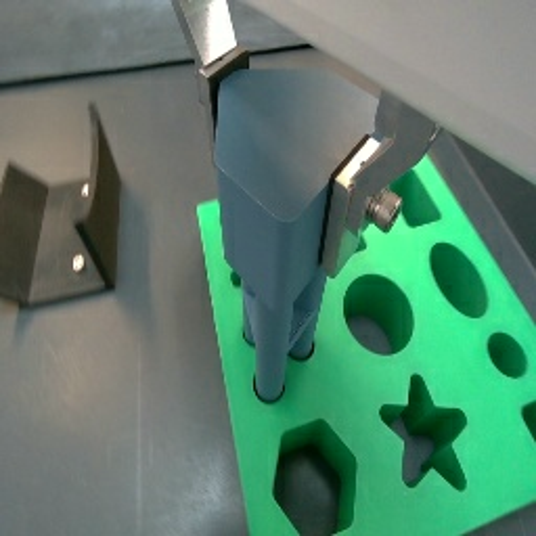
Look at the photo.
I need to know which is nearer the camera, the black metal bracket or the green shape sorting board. The green shape sorting board.
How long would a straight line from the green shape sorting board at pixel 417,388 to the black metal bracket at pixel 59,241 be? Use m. ~0.343 meters
